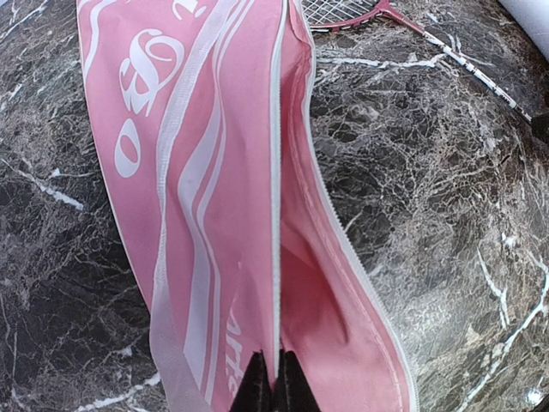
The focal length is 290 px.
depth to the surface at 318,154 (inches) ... 7.3
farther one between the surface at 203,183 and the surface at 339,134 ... surface at 339,134
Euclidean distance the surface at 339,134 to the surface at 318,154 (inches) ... 0.8
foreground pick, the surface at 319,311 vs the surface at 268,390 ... surface at 268,390
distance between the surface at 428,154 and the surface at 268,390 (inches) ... 7.2
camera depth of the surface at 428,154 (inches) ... 7.3
